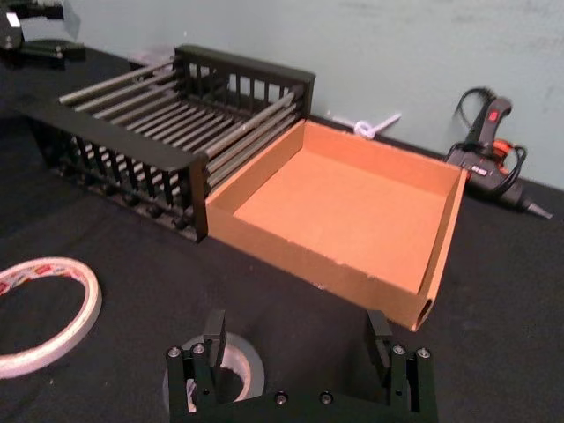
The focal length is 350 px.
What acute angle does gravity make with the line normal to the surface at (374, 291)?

89°

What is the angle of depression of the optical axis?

40°

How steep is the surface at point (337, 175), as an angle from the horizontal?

0°

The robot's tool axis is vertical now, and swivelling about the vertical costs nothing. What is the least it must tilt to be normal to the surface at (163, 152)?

1°

